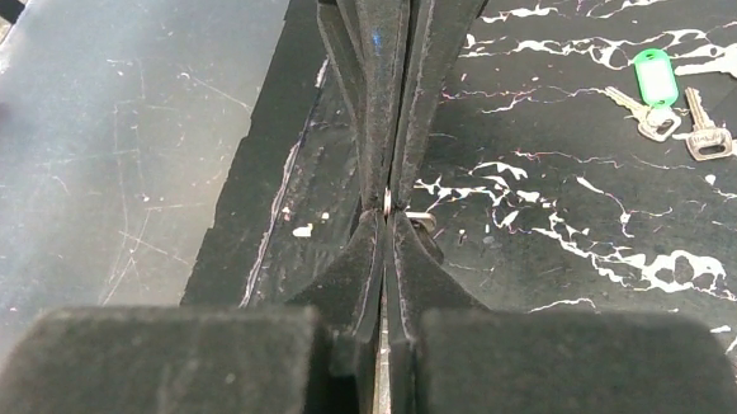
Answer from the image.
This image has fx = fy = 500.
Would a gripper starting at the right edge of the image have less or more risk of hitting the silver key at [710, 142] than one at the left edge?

more

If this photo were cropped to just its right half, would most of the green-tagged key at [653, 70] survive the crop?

yes

